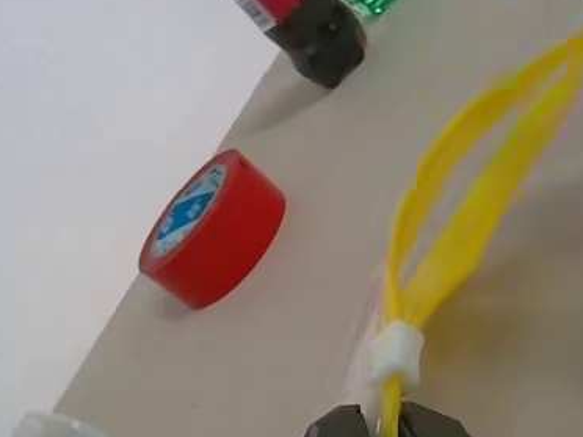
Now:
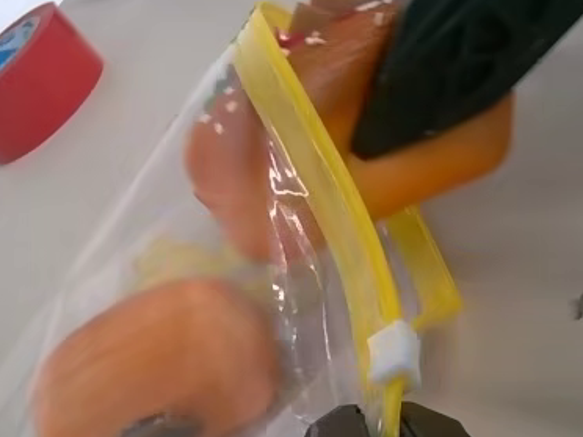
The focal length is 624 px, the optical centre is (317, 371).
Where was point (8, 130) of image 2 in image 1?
[202, 280]
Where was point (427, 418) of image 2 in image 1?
on the gripper
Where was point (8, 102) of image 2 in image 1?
[201, 255]
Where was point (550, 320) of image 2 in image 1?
out of view
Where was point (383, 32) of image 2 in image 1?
out of view
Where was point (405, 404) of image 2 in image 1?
on the gripper
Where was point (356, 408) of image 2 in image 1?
on the gripper
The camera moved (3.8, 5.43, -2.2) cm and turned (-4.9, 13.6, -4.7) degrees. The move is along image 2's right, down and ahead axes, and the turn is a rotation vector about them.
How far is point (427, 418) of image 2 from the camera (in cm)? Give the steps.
Match in image 1: it moves with the camera, so can't triangulate
Depth ≈ 8.8 cm
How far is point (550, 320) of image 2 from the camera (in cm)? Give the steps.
Match in image 1: out of view, so can't triangulate
Depth ≈ 13.9 cm
